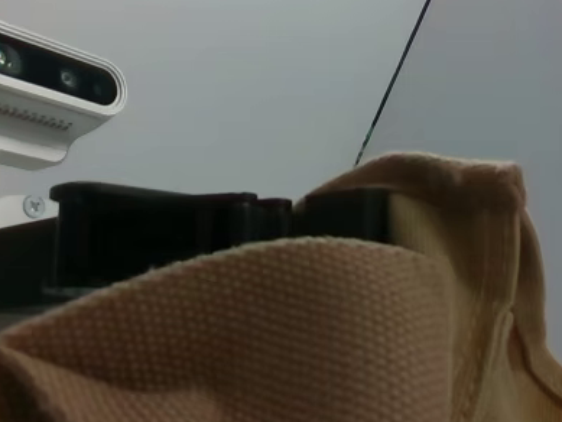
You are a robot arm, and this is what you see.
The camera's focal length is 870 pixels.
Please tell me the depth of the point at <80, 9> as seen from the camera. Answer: 78.8 centimeters
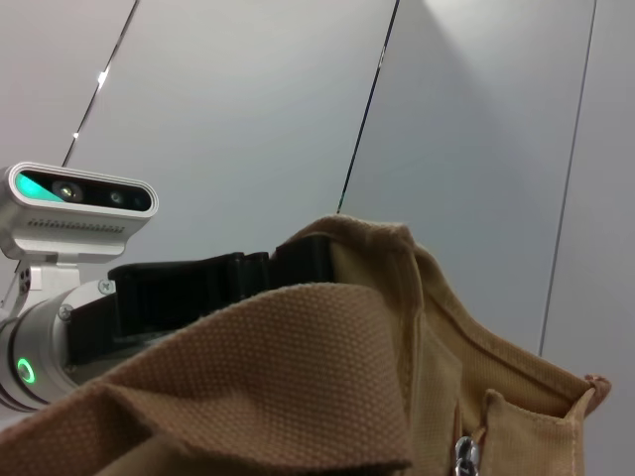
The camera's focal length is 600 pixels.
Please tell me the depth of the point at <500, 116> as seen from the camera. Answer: 73.7 centimeters
